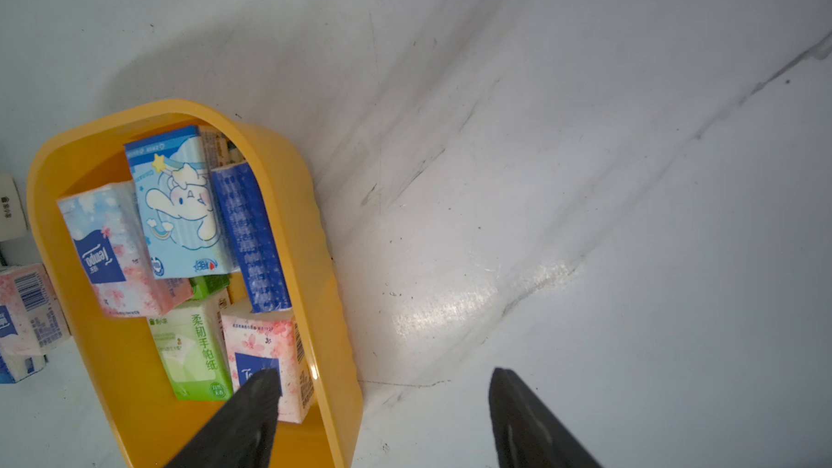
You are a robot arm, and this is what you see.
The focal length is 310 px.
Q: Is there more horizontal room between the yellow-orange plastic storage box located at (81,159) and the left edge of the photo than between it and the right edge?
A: No
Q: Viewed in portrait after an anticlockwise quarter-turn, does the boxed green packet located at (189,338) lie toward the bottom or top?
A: Bottom
